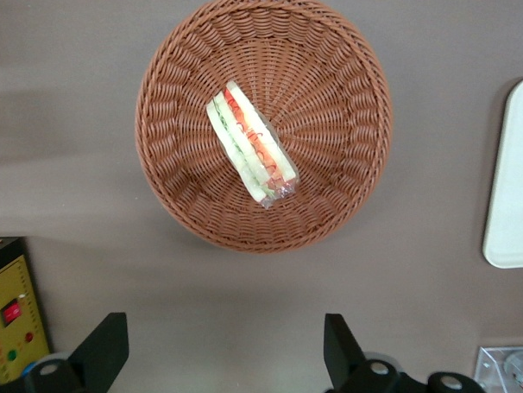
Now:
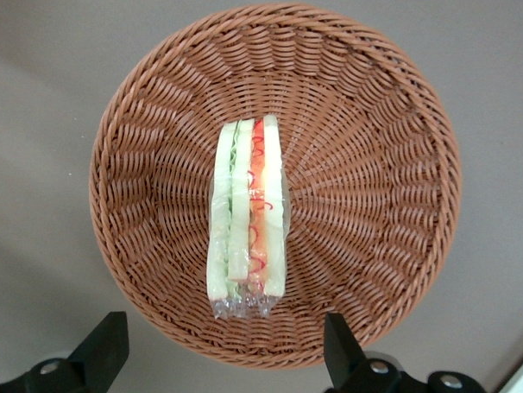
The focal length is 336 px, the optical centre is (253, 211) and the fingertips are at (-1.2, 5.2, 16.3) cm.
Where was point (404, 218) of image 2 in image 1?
[359, 121]
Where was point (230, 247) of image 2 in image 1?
[252, 168]
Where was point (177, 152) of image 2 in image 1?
[189, 142]
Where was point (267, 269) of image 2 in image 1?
[278, 166]
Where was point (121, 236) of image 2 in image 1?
[190, 211]
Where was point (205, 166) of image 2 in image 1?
[211, 139]
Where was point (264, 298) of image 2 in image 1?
[286, 183]
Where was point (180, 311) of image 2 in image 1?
[253, 235]
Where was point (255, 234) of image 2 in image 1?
[261, 154]
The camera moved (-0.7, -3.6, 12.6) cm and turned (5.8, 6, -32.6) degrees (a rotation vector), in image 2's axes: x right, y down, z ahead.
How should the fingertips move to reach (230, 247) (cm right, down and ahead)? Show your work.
Same point in image 1: (252, 168)
Lens distortion: small
With the camera's turn undone = (252, 168) rotated by (-5.8, -6, 32.6) degrees = (233, 197)
Shift in y = 197 - 247 = -50 px
Pixels from centre = 197 - 211 = -14 px
Depth = (focal length × move down - pixels from centre × move ahead) / shift = (336 × (-3.6) - (-14) × 12.6) / (-50) = (-1209.6 - (-176.4)) / (-50) = -1033.2 / (-50) = 20.7 cm
Right of the camera = (x - centre x) × depth / focal length = (230 - 253) × 20.7 / 336 = -1.4 cm
Down from the camera = (y - centre y) × depth / focal length = (247 - 211) × 20.7 / 336 = 2.2 cm
Offset = (right, down, depth) - fingertips = (-1.4, 2.2, 20.7) - (-1.2, 5.2, 16.3) = (-0.2, -3.0, 4.4) cm
If I closed now, would that point be between the fingertips? no
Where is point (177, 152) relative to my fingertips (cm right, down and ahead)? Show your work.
Same point in image 1: (189, 142)
Lens distortion: small
With the camera's turn undone = (189, 142) rotated by (-5.8, -6, 32.6) degrees = (194, 141)
Shift in x = 194 - 177 = 17 px
Pixels from centre = 194 - 253 = -59 px
Depth = (focal length × move right - pixels from centre × move ahead) / shift = (336 × (-0.7) - (-59) × 12.6) / 17 = (-235.2 - (-743.4)) / 17 = 508.2 / 17 = 29.9 cm
Right of the camera = (x - centre x) × depth / focal length = (177 - 253) × 29.9 / 336 = -6.8 cm
Down from the camera = (y - centre y) × depth / focal length = (152 - 211) × 29.9 / 336 = -5.3 cm
Offset = (right, down, depth) - fingertips = (-6.8, -5.3, 29.9) - (-1.2, 5.2, 16.3) = (-5.6, -10.5, 13.6) cm
If I closed now, would that point be between the fingertips? no
